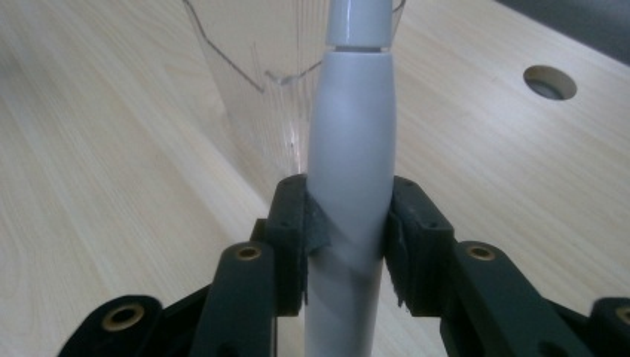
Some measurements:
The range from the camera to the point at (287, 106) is 0.170 metres.
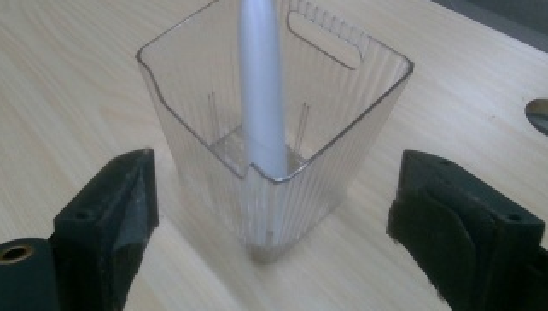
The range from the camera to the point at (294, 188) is 0.158 metres.
